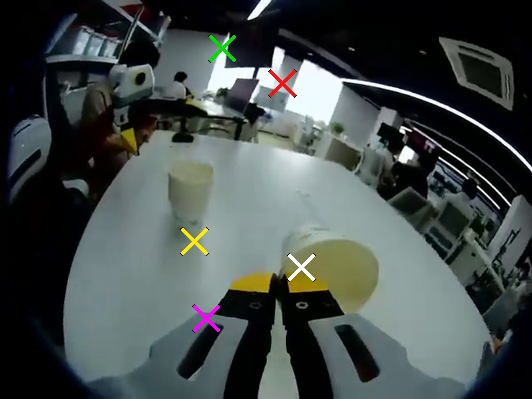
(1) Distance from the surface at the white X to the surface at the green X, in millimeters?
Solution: 5246 mm
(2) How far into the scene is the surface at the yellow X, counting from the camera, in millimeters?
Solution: 284 mm
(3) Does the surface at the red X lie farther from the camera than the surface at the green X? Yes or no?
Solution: Yes
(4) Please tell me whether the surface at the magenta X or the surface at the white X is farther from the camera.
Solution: The surface at the white X
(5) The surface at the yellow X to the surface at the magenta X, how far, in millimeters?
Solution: 261 mm
